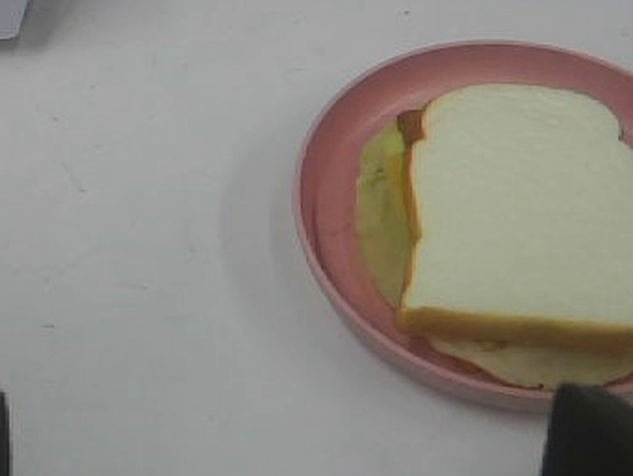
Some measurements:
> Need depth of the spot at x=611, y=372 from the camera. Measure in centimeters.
38.3cm
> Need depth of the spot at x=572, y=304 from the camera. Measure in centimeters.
36.8cm
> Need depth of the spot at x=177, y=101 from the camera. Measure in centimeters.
50.5cm
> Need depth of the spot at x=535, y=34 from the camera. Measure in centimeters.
54.7cm
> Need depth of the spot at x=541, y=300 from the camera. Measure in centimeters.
36.8cm
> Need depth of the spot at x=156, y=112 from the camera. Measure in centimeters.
49.8cm
